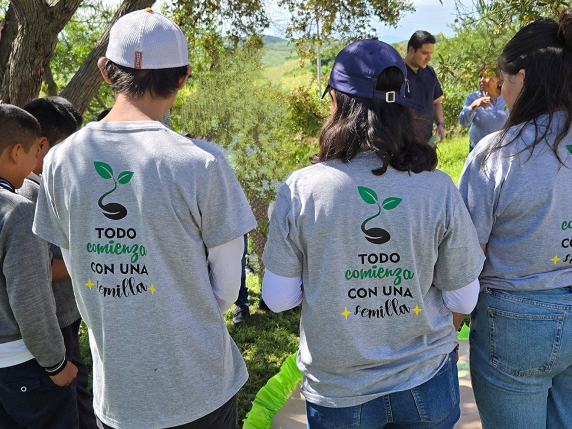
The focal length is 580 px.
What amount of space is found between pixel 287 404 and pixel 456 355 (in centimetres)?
161

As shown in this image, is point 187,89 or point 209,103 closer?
point 209,103

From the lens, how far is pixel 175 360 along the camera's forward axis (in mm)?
1545

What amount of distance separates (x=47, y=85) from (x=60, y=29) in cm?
455

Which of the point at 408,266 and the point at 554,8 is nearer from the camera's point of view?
the point at 408,266

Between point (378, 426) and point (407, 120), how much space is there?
0.86m

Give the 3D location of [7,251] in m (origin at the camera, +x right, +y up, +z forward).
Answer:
(-0.96, -0.13, 1.98)

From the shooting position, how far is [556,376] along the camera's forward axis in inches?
76.2

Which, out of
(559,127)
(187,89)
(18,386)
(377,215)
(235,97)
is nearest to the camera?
(377,215)

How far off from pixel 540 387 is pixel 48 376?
1.72 meters

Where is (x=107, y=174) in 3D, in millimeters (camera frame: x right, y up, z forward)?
(-465, 104, 1496)

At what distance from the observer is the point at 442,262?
1.62m

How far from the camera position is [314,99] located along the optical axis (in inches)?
340

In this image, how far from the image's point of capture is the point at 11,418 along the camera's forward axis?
88.4 inches

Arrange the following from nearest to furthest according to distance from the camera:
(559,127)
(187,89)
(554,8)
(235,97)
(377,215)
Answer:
(377,215) → (559,127) → (554,8) → (235,97) → (187,89)

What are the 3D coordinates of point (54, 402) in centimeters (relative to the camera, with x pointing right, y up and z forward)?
(-88, -72, 219)

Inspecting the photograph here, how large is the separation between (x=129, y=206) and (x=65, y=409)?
1166 millimetres

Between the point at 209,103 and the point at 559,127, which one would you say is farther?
the point at 209,103

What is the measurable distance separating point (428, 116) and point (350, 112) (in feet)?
11.7

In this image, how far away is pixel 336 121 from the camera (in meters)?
1.62

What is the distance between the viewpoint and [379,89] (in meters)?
1.56

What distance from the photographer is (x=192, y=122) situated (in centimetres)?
504

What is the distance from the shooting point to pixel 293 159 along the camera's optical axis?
5247mm
